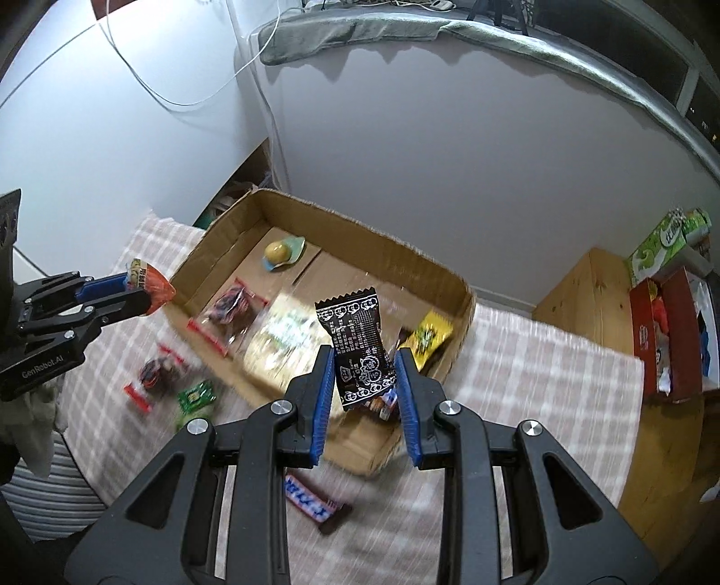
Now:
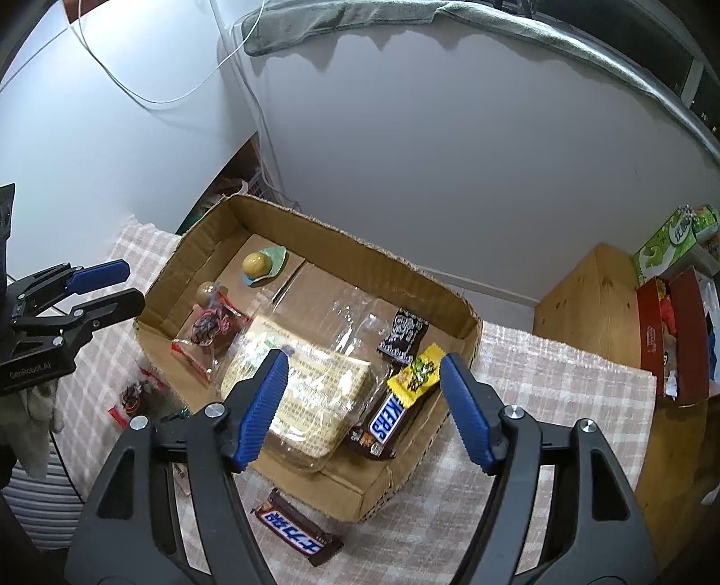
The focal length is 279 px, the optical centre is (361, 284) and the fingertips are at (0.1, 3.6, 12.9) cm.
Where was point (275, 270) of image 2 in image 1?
[294, 257]
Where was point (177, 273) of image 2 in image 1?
[203, 257]
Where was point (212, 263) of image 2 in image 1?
[235, 250]
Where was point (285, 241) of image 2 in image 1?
[304, 232]
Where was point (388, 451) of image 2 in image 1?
[395, 414]
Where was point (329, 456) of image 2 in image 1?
[342, 419]
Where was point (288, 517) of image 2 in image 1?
[301, 482]
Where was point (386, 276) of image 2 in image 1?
[394, 261]
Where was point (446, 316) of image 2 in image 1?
[446, 296]
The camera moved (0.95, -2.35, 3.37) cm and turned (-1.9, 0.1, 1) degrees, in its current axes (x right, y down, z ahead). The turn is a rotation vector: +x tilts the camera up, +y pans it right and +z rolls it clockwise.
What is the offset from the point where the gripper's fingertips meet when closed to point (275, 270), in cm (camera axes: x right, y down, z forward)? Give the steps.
Same point in image 1: (294, 257)
Lens distortion: small
Corrected for the turn = (294, 257) rotated by (1.9, -0.1, -1) degrees = (293, 249)
Parallax in y = 249 - 270 = -21 px
Pixels from centre = 249 - 284 = -35 px
Depth = (focal length × move down - pixels from centre × move ahead) / parallax = (279 × (-2.35) - (-35) × 3.37) / (-21) = (-655.65 - (-117.95)) / (-21) = -537.7 / (-21) = 25.6 cm
Right of the camera ≈ -8.2 cm
Down from the camera ≈ -1.3 cm
Offset = (right, down, depth) - fingertips = (-8.2, -1.3, 25.6) - (0.1, 3.6, 12.9) = (-8.3, -4.9, 12.7) cm
Would the fingertips close on that exact spot? no
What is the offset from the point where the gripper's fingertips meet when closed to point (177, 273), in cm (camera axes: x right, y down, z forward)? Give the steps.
Same point in image 1: (203, 257)
Lens distortion: too large to triangulate
Estimated depth ≈ 22.4 cm
Right of the camera ≈ -17.6 cm
Down from the camera ≈ -1.1 cm
Offset = (right, down, depth) - fingertips = (-17.6, -1.1, 22.4) - (0.1, 3.6, 12.9) = (-17.7, -4.7, 9.5) cm
Would the fingertips close on that exact spot? no
